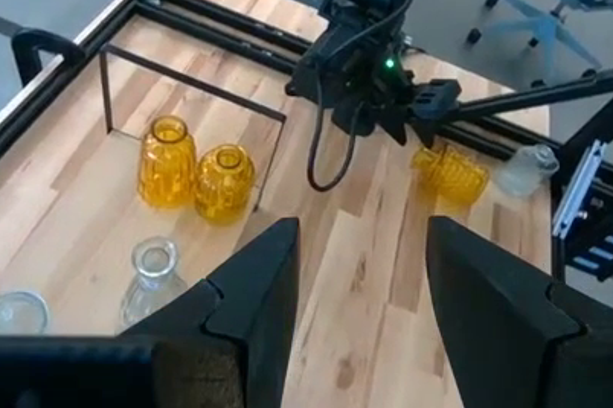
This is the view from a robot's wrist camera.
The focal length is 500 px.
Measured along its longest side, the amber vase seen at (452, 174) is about 0.107 m.
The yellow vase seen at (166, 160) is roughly 0.053 m across.
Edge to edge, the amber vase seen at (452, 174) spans 0.066 m.
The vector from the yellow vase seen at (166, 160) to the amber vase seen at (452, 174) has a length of 0.395 m.
